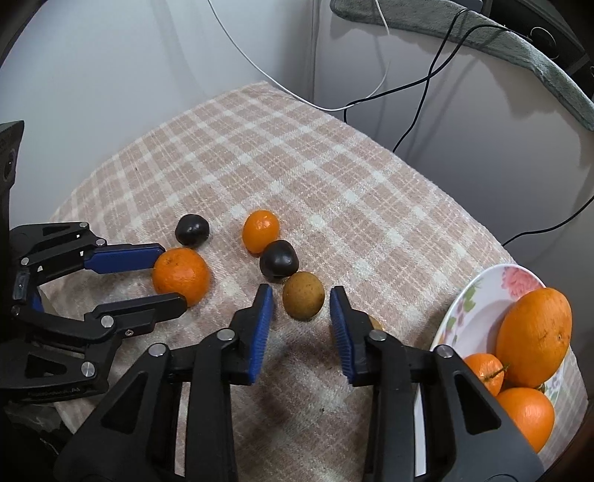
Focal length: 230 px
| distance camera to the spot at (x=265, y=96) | 26.9 centimetres. |
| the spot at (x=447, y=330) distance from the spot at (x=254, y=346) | 10.1 centimetres. |
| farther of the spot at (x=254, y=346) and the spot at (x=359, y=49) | The spot at (x=359, y=49). |
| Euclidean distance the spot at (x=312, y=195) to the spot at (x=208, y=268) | 9.7 centimetres. |
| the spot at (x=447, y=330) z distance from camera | 9.8 centimetres. |
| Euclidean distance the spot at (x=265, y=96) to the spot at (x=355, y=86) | 17.7 centimetres. |
